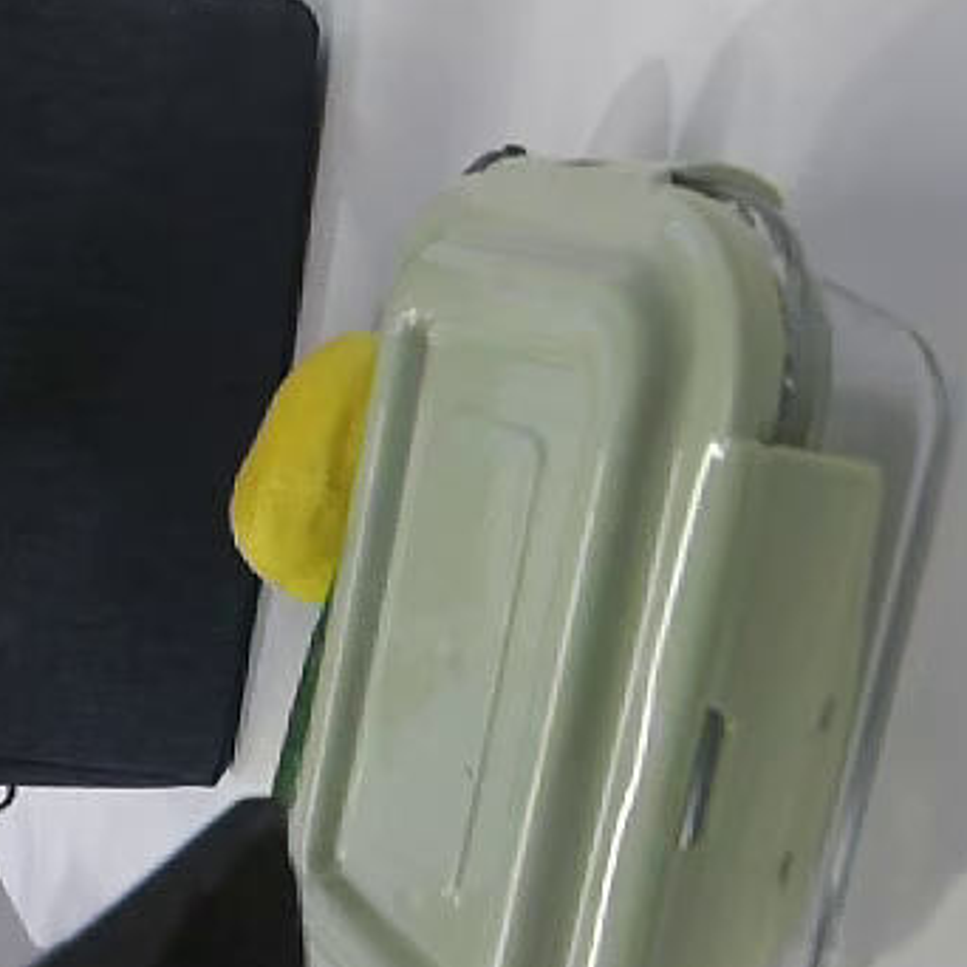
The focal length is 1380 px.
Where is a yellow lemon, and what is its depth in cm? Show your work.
Pixel: (289, 499)
Edge pixels: (276, 583), (319, 350)
Size in pixels = sqrt((319 - 276)^2 + (583 - 350)^2) = 237 px
Actual size ≈ 5.4 cm
Distance = focal length * actual size / size in pixels = 1380 * 5.4 / 237 = 31.4 cm
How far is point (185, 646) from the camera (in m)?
0.401
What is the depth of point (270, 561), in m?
0.315
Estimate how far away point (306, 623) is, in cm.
38.8
